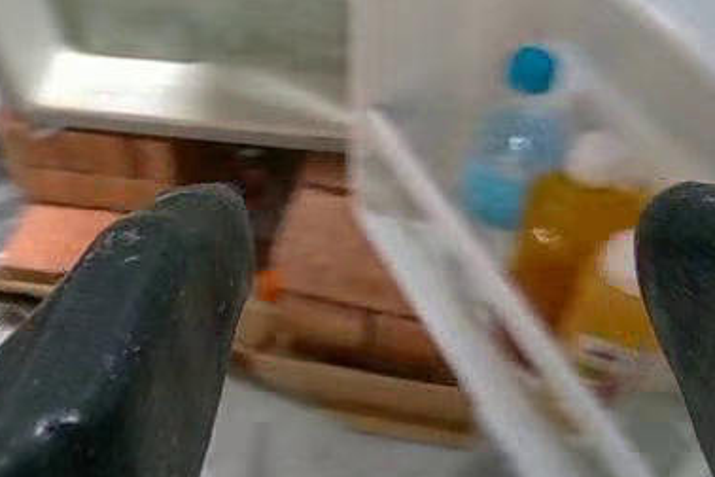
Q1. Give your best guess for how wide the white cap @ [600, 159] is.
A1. Around 0.036 metres

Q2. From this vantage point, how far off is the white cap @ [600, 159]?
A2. Around 0.397 metres

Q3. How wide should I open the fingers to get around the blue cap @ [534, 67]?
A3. Around 0.026 metres

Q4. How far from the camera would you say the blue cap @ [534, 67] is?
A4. Around 0.415 metres

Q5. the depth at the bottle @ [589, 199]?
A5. Around 0.403 metres

